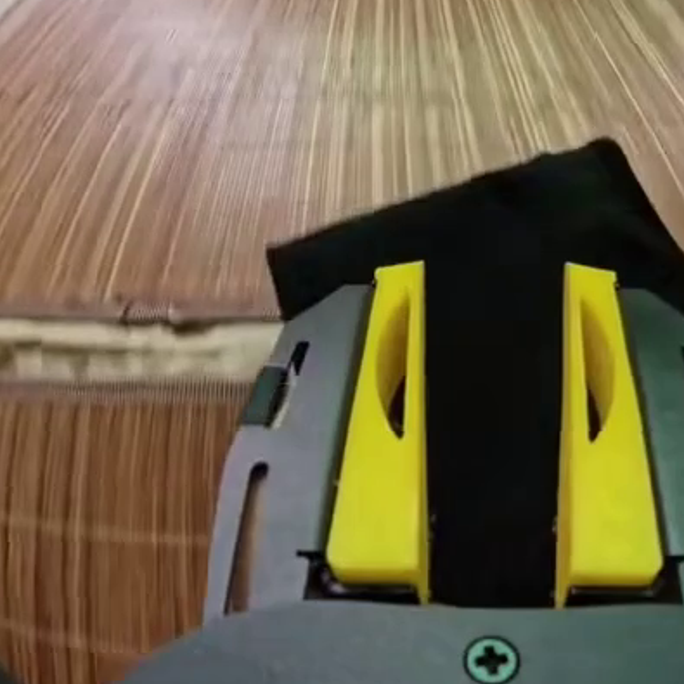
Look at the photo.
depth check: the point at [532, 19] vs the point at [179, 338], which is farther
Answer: point at [532, 19]
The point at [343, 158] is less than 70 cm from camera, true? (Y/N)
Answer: Y
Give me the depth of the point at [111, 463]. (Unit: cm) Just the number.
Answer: 30.7
